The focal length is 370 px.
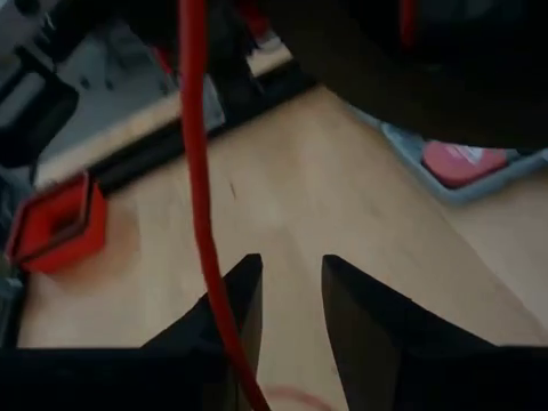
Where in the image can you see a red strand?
(196,136)

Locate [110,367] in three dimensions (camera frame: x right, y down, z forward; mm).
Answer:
(-16, 15, 34)

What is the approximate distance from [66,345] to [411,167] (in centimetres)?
40.9

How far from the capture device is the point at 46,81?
0.359 ft

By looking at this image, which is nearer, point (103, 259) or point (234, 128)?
point (103, 259)

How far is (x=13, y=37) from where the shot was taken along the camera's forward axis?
0.094 m

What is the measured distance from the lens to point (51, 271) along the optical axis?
0.464m

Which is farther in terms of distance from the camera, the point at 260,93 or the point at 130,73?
the point at 130,73

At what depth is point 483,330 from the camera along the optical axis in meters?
0.272

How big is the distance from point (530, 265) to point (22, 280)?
21.86 inches

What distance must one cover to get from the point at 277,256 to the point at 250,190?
0.338ft

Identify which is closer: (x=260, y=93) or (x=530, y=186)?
(x=530, y=186)

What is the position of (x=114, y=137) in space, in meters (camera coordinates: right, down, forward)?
(-0.277, -0.118, 0.632)

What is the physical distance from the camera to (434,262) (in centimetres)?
31.4

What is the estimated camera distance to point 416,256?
32.3cm

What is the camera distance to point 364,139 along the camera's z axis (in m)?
0.426

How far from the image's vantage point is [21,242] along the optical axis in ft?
1.522

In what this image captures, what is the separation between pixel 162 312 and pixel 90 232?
149mm
